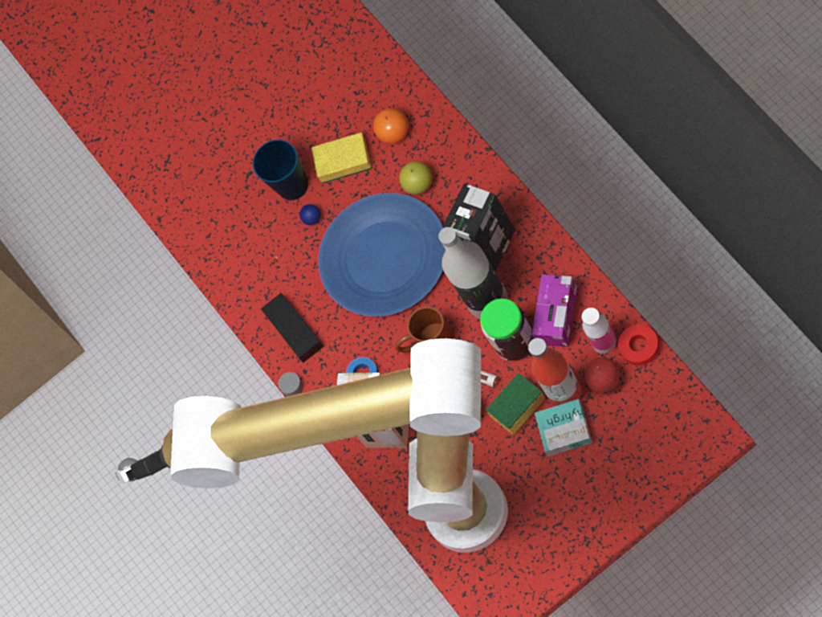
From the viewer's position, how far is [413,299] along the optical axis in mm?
4903

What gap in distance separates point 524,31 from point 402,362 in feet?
4.073

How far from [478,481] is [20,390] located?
1472mm

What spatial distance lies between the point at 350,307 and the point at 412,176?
0.265m

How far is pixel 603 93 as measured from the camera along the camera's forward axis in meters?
5.533

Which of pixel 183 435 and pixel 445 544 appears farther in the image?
pixel 445 544

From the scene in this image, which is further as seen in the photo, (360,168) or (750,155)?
(360,168)

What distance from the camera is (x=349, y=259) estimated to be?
16.327ft

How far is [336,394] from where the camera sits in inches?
165.16

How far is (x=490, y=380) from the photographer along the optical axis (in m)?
4.800

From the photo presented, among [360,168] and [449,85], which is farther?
[449,85]

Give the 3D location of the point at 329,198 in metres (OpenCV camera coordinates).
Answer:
(-0.151, -0.204, 5.038)

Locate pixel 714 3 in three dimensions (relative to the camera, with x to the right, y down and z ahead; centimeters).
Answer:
(65.0, -65.2, 580.0)

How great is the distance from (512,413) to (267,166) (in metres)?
0.687

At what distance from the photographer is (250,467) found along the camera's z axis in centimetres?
568.2

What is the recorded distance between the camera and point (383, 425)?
4173 mm

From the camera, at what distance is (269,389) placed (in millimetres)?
5737

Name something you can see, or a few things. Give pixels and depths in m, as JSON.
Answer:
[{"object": "jar", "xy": [506, 328], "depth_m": 4.718}, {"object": "bottle", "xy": [598, 331], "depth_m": 4.699}]
